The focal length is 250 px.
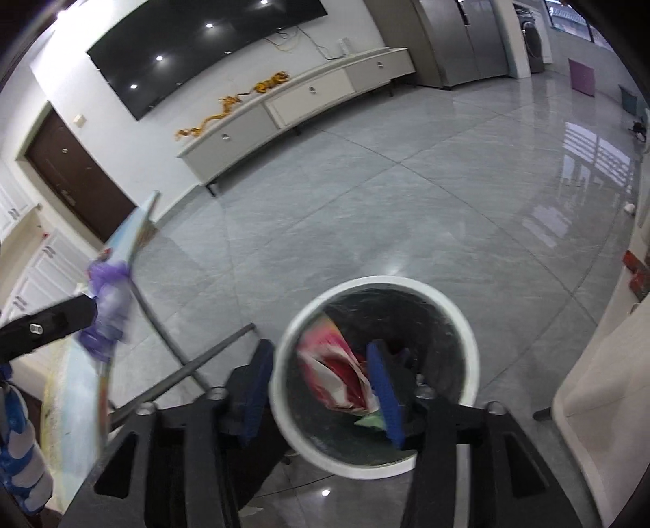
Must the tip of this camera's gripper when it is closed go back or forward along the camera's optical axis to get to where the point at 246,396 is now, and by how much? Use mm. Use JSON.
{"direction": "back", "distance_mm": 53}

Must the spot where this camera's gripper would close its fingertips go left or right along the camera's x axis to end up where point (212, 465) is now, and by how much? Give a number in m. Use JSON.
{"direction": "left", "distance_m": 0.028}

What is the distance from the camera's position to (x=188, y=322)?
35.43 inches

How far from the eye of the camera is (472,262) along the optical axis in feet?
1.84

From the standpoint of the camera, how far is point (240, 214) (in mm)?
1199

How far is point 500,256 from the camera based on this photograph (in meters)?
0.53

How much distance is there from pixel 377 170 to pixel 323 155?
40.2cm

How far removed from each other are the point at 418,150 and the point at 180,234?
1495mm

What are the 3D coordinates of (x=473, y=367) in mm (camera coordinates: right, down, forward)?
(163, 90, 220)

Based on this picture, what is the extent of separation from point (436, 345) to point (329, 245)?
548 millimetres

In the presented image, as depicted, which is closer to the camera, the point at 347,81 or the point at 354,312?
the point at 354,312

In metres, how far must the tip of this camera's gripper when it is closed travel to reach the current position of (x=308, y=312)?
0.22

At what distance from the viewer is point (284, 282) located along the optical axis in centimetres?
79.1

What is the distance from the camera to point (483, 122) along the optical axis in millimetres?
874

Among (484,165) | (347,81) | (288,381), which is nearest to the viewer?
(288,381)

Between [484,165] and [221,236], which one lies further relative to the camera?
[221,236]

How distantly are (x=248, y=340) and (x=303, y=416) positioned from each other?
0.48 metres

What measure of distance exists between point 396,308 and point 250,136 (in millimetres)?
1524

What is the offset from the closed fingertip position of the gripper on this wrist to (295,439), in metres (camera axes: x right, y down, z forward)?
(-0.030, 0.142, 0.116)

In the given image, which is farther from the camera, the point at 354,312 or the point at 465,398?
the point at 354,312

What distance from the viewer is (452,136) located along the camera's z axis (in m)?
0.89

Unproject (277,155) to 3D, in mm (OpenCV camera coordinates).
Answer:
(-280, -832, 1470)

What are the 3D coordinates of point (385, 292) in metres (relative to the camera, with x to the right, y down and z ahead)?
(0.089, 0.013, 0.334)

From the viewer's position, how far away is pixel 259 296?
0.81 meters

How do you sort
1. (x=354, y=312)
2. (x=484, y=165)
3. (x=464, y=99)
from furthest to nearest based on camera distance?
1. (x=464, y=99)
2. (x=484, y=165)
3. (x=354, y=312)

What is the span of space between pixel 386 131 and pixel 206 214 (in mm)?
1171

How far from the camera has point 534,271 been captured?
46.4 cm
